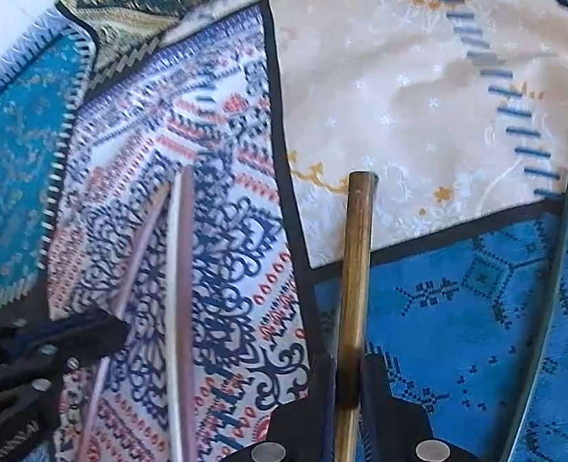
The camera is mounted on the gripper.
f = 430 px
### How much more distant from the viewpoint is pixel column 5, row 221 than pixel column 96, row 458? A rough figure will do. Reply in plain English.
Looks like 0.12m.

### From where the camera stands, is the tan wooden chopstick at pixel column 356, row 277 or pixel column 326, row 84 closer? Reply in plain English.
The tan wooden chopstick at pixel column 356, row 277 is closest.

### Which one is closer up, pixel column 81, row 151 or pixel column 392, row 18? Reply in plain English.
The nearer one is pixel column 392, row 18.

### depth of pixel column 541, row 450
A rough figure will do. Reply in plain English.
0.11m, roughly.

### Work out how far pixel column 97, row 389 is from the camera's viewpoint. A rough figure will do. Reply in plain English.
About 0.20m.

